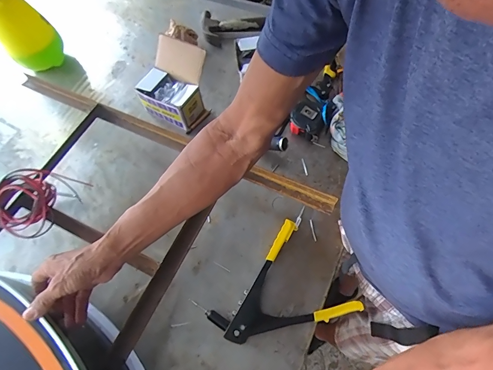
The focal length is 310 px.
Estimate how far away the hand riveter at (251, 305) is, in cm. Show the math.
Edge pixels: (200, 308), (295, 222)
Actual size ≈ 22.8 cm
Apparent size = sqrt((295 - 200)^2 + (308 - 222)^2) = 128 px
Depth = focal length * actual size / apparent size = 310 * 22.8 / 128 = 55.2 cm
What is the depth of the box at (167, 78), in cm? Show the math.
Edge pixels: (198, 46), (163, 120)
Actual size ≈ 19.3 cm
Apparent size = sqrt((198 - 163)^2 + (120 - 46)^2) = 82 px
Depth = focal length * actual size / apparent size = 310 * 19.3 / 82 = 73.0 cm
